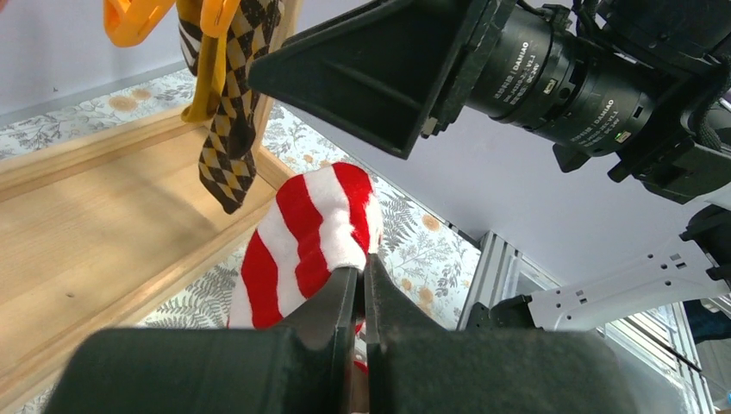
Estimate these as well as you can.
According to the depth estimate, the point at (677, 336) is 0.89 m from the camera.
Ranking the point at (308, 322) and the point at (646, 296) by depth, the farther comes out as the point at (646, 296).
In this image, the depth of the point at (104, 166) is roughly 0.52 m.
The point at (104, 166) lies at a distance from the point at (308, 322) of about 0.58 m.
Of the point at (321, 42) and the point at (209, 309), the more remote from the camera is the point at (209, 309).
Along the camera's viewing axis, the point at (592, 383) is 0.03 m out.
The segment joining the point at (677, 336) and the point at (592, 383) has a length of 1.16 m.
